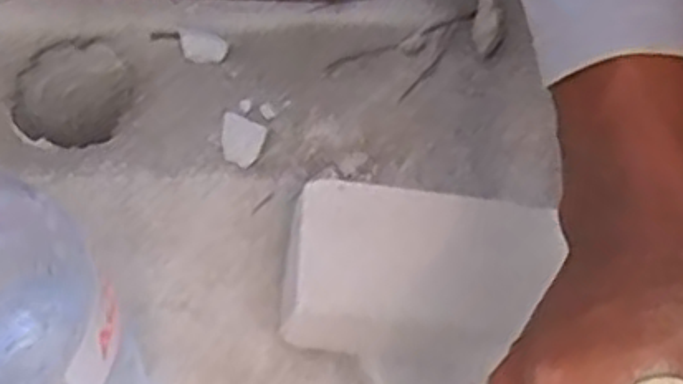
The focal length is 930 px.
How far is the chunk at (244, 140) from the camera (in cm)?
59.1
